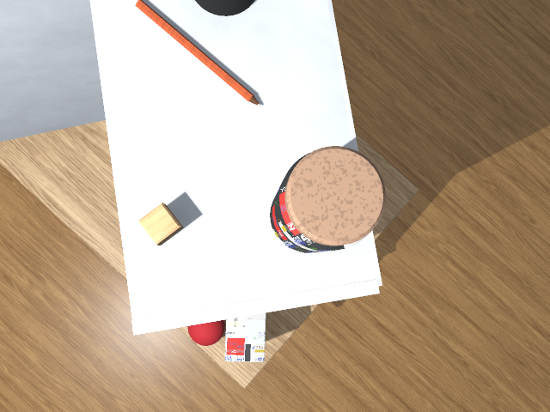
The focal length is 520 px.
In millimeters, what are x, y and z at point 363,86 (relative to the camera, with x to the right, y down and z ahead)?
(308, -414, 1801)

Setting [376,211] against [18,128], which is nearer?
[376,211]

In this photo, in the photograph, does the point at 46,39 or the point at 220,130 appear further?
the point at 46,39

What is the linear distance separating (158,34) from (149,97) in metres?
0.054

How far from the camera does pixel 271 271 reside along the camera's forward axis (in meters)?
0.422

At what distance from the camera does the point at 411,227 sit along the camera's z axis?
175.9 centimetres

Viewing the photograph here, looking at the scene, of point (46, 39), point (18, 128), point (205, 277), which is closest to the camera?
point (205, 277)

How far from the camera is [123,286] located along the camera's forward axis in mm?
1682

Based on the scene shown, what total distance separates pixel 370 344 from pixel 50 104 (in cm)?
125.7

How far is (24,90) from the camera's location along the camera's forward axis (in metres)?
0.783

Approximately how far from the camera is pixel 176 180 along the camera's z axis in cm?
42.5

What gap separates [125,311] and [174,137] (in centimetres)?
136.6

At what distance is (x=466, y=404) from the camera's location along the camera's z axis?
5.604ft

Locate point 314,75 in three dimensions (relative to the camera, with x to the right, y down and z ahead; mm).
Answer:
(34, -111, 441)

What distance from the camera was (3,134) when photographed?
949 millimetres

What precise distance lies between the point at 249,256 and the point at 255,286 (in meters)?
0.025

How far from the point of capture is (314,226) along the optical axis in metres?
0.286
